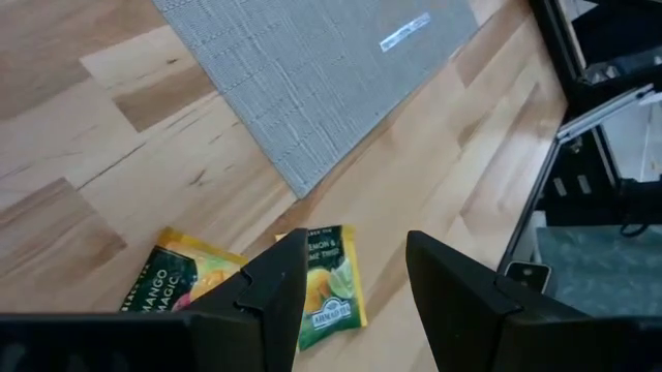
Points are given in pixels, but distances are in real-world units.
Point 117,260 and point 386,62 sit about 10.2 inches from each other.
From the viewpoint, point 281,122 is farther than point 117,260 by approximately 2.7 inches.
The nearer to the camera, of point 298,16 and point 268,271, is point 268,271.
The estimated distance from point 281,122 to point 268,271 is 6.7 inches.
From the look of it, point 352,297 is 9.7 inches from the camera.
